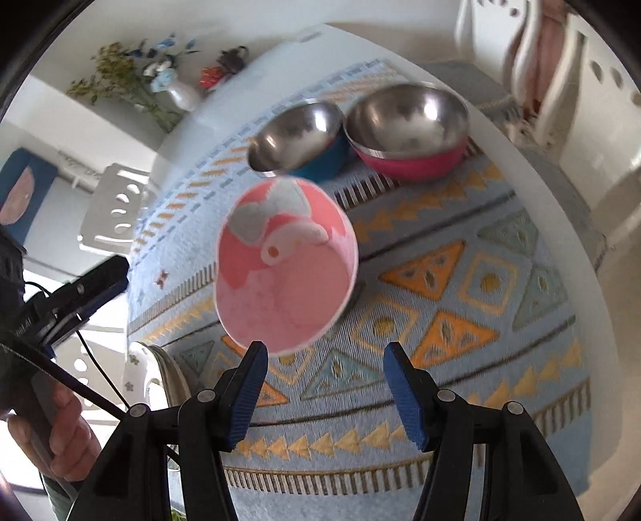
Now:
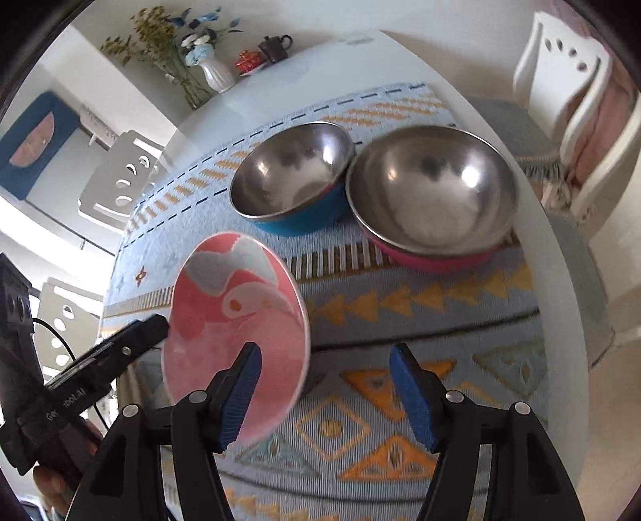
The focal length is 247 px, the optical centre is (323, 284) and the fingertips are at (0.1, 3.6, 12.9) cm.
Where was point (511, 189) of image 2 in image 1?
[461, 110]
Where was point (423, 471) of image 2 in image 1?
[475, 338]
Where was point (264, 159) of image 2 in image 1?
[271, 134]
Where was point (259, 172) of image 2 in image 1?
[269, 145]
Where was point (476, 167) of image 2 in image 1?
[433, 104]
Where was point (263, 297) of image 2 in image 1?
[297, 236]
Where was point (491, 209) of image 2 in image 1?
[451, 127]
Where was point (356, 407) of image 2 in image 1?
[400, 299]
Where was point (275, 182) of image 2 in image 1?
[283, 152]
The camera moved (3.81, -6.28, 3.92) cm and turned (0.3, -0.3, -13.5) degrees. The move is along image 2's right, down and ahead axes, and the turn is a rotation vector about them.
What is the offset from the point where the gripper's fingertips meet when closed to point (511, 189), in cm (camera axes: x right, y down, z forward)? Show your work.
Same point in image 1: (461, 110)
Lens distortion: too large to triangulate
Depth ≈ 11.5 cm
Right of the camera ≈ 12.0 cm
Down from the camera ≈ -6.1 cm
From the fingertips = (right, down, depth) - fingertips = (12.0, -6.1, 11.5) - (0.1, 3.6, 12.9) = (11.9, -9.7, -1.4) cm
Between the fingers? no
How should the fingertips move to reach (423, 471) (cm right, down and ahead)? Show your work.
Same point in image 1: (475, 338)
Lens distortion: too large to triangulate
Depth ≈ 13.0 cm
Right of the camera ≈ 7.2 cm
Down from the camera ≈ 13.5 cm
From the fingertips = (right, down, depth) - fingertips = (7.2, 13.5, 13.0) - (0.1, 3.6, 12.9) = (7.1, 9.9, 0.1) cm
Between the fingers? no
